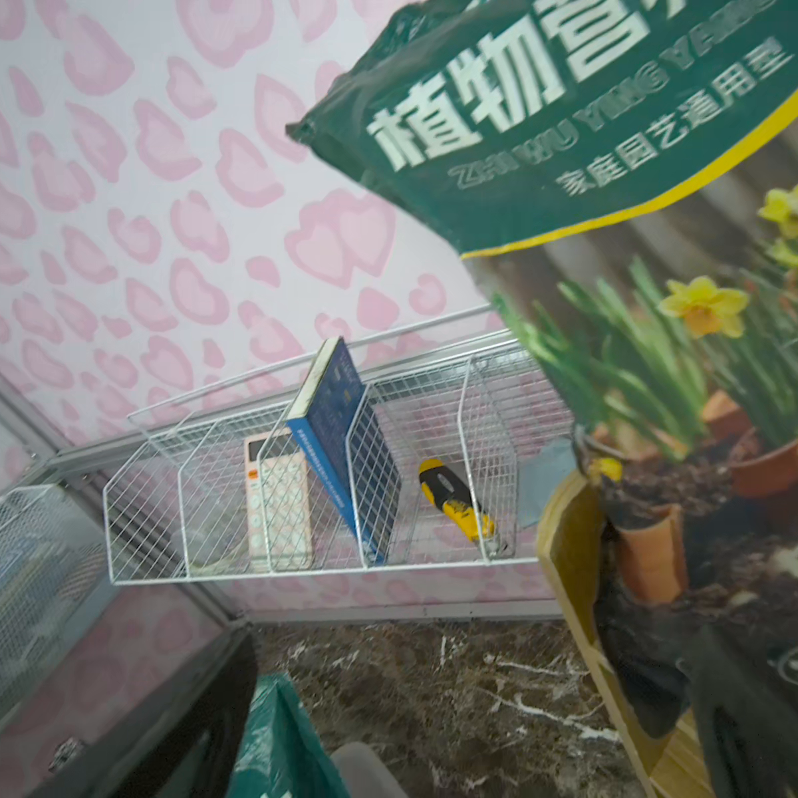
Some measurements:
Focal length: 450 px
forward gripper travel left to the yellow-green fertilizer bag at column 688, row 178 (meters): 0.10
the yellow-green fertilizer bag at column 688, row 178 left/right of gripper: right
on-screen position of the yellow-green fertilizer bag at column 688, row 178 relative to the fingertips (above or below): above
